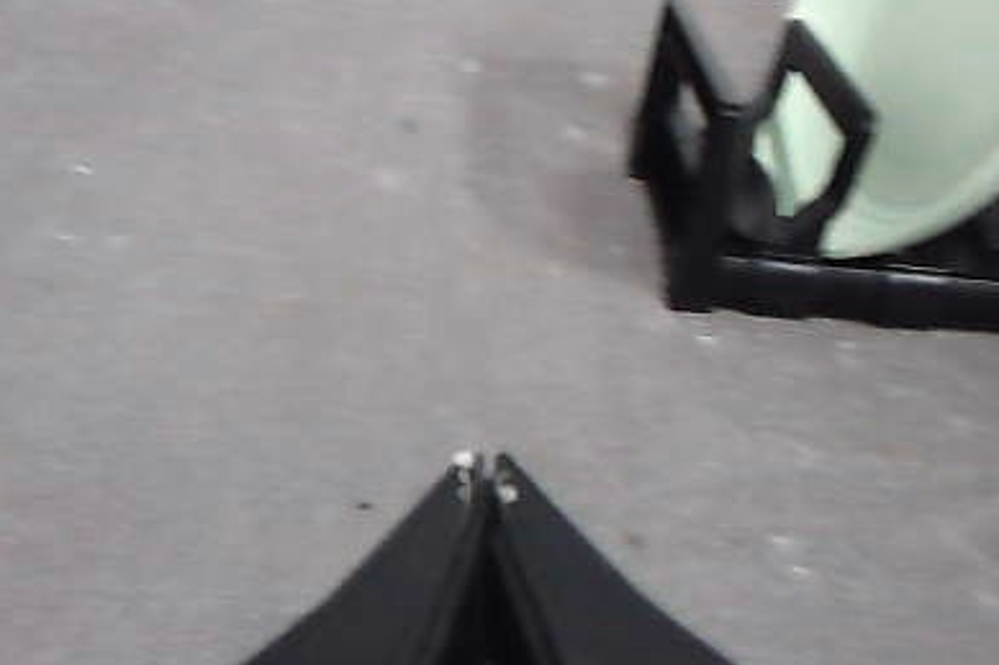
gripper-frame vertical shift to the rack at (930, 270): 8.1 centimetres down
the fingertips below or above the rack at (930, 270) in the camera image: Below
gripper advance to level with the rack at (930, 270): 28.3 centimetres
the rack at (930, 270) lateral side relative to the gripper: Right
